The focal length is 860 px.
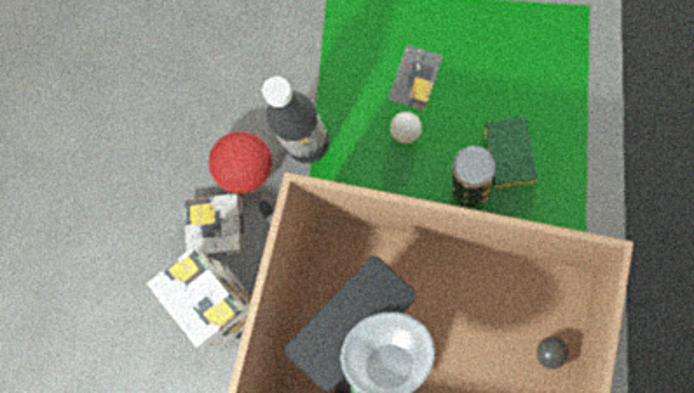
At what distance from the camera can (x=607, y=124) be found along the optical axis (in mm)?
1188

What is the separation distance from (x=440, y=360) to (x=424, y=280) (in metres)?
0.11

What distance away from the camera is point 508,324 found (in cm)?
114.3

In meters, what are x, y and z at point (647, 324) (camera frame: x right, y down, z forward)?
(0.727, 0.312, 2.016)

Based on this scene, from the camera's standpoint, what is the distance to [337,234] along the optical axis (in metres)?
1.20

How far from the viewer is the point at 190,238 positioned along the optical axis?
1191mm

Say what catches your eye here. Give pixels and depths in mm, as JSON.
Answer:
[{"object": "card", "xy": [415, 77], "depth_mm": 1230}, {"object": "box", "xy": [204, 299], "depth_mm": 1039}, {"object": "phone", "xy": [344, 317], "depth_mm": 1021}]

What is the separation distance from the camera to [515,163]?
1.17m

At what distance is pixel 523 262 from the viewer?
115.7cm

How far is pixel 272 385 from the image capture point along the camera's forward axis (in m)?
1.14

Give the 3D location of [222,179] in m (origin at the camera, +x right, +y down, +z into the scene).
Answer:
(-0.159, -0.023, 1.169)

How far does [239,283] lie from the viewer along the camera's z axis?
46.93 inches
